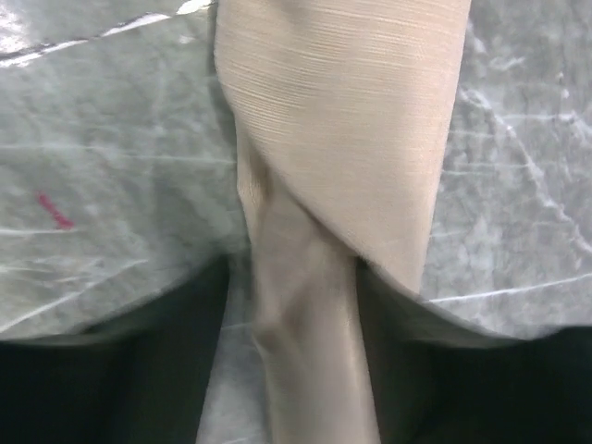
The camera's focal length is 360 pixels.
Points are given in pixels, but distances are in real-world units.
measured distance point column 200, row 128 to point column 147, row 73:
1 inch.
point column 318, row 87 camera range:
4 inches.
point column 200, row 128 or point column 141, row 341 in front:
Point column 141, row 341.
